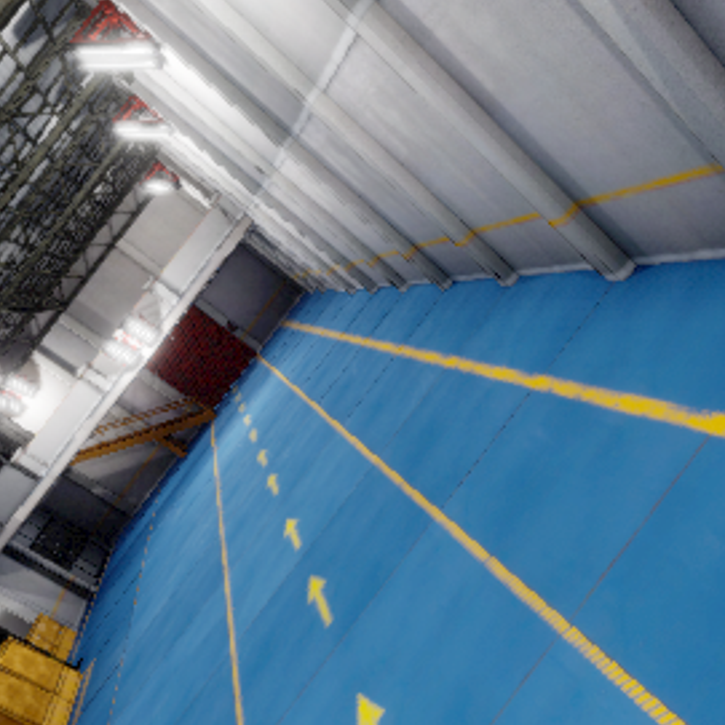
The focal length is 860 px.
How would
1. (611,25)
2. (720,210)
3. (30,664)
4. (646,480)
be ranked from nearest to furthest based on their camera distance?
(611,25), (646,480), (720,210), (30,664)

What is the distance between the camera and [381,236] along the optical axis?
60.3ft

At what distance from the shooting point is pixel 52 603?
34.5 m

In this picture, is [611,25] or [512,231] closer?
[611,25]

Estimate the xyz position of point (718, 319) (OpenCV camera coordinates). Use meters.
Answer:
(3.31, -0.39, 7.70)

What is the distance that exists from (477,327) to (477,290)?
6.06 ft

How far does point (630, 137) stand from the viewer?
7969mm

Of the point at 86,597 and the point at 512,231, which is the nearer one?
the point at 512,231

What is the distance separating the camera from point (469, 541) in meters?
9.03

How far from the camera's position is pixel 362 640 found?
9688 millimetres

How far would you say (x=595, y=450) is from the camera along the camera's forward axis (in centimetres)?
800

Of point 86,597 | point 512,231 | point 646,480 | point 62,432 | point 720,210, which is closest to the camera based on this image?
point 646,480

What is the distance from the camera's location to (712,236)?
8.29 metres

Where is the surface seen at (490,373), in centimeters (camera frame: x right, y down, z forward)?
(188, 20, 1225)

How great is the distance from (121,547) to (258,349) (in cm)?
1197

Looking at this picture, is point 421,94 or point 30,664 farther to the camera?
point 30,664

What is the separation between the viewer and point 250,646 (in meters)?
13.3

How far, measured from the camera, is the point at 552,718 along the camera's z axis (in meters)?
5.76

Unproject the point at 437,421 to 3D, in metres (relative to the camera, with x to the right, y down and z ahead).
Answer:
(1.17, 0.93, 12.87)

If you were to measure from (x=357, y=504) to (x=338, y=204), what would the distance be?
28.0ft

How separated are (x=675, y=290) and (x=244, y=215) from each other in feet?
84.7

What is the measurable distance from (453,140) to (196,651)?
33.6ft

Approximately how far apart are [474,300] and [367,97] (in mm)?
4506
